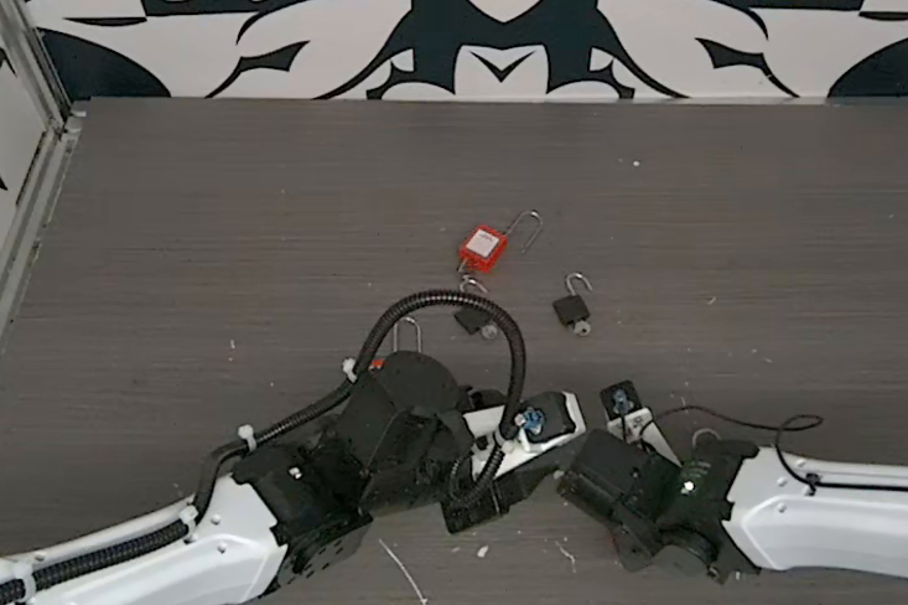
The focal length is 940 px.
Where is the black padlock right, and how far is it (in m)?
(572, 309), 1.044 m
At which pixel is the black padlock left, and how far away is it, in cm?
(476, 316), 103.3 cm
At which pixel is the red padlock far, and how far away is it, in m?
(481, 248), 1.077 m
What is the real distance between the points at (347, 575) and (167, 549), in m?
0.38
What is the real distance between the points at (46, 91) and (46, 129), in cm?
7.0
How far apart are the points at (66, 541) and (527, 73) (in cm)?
88.8
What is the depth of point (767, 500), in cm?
58.8
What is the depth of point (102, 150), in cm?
123.7
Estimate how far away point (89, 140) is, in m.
1.22
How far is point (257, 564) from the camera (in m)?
0.56
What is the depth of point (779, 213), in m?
1.14
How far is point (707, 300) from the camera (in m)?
1.05
